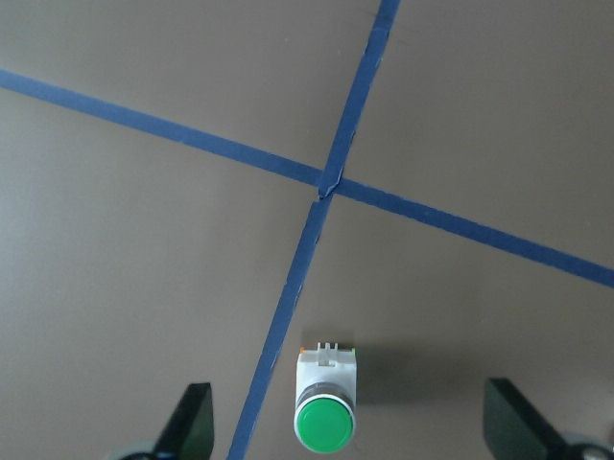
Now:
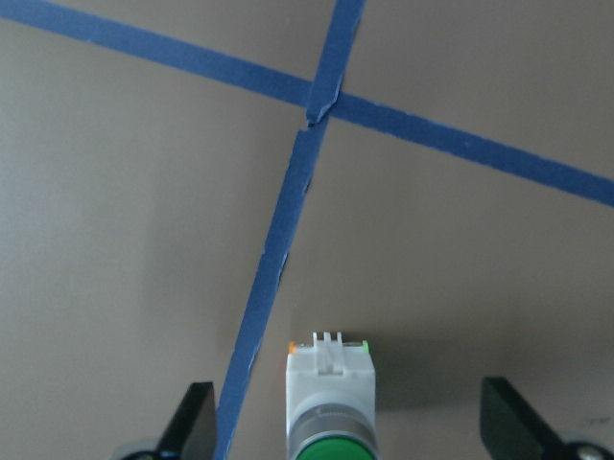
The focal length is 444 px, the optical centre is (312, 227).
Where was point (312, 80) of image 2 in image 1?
[323, 169]
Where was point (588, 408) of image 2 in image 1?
hidden
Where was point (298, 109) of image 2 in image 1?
[313, 188]
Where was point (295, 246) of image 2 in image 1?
[307, 280]
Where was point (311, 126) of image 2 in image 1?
[321, 199]
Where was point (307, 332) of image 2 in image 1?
[314, 342]
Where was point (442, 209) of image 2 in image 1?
[410, 258]
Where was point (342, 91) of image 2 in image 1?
[342, 177]
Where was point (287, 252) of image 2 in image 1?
[302, 284]
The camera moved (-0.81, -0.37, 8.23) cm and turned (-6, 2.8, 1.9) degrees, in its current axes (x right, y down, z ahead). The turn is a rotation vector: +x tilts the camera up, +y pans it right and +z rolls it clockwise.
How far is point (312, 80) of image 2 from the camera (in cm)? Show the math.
Same point in image 1: (323, 169)
Lens distortion: small
Without the rotation = (323, 169) rotated by (6, -2.8, -1.9) degrees = (299, 121)
Disparity in y = 121 - 80 = 41 px
Pixels from centre = 121 - 227 = -106 px
Depth = (focal length × move down - pixels from centre × move ahead) / disparity = (444 × (-0.37) - (-106) × 8.23) / 41 = (-164.28 - (-872.38)) / 41 = 708.1 / 41 = 17.3 cm
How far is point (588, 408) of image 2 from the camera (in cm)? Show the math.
Same point in image 1: hidden, so can't triangulate
Depth by eye ≈ 19.5 cm
